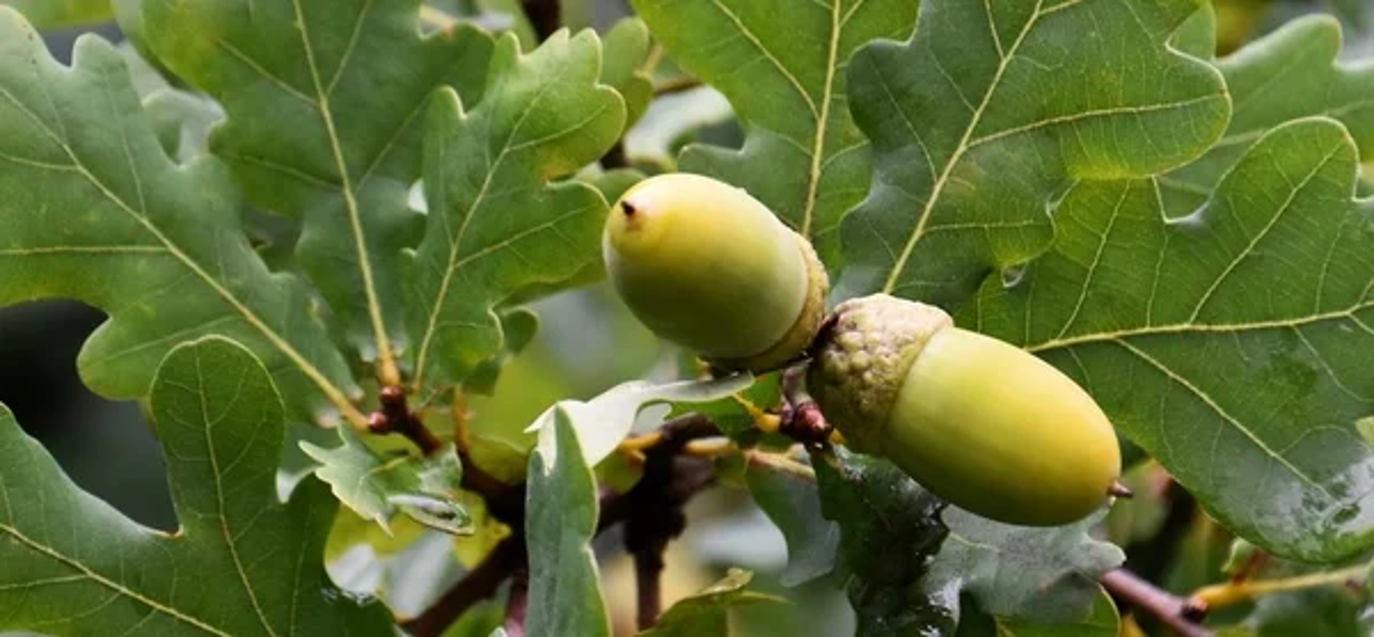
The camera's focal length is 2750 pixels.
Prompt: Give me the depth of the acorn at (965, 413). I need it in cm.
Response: It's about 24.3 cm away.

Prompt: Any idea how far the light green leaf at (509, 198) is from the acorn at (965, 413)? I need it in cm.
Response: Roughly 6.8 cm in a straight line.

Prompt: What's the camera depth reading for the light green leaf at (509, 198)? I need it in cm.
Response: The camera is 29.2 cm from the light green leaf at (509, 198).

